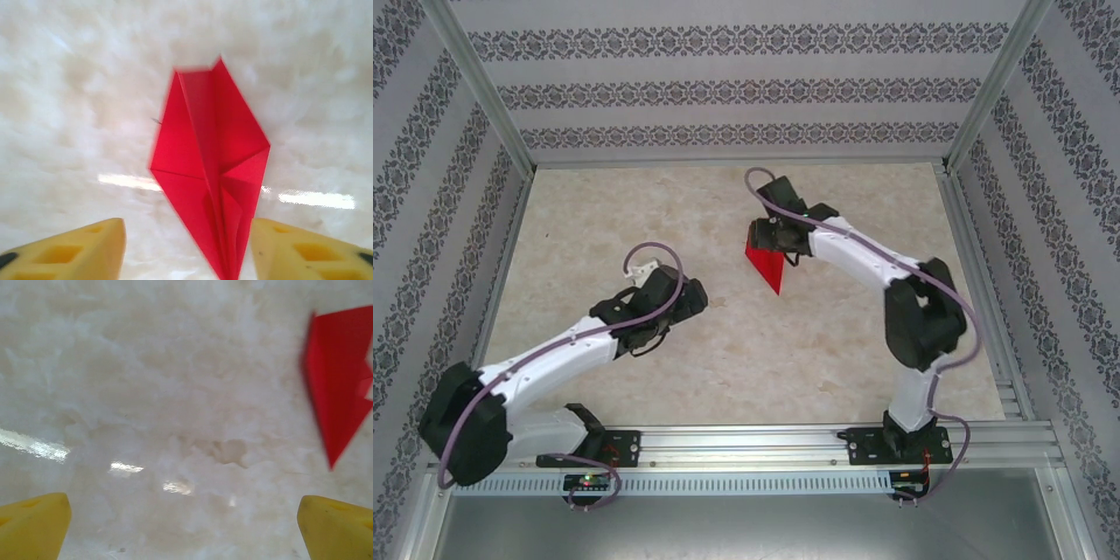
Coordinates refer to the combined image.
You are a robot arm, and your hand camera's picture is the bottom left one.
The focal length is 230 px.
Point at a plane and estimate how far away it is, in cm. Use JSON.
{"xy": [341, 379], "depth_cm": 26.4}
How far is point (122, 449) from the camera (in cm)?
18.9
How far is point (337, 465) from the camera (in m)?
0.278
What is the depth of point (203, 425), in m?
0.218
